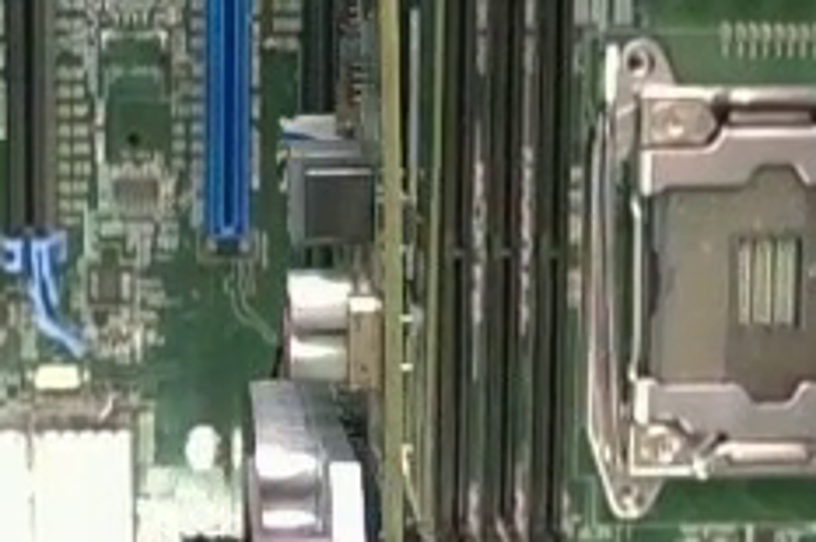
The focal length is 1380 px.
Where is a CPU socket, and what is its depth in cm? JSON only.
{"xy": [765, 218], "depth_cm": 29.2}
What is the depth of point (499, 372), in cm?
29.4
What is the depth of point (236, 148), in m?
0.287
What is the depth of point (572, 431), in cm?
29.7
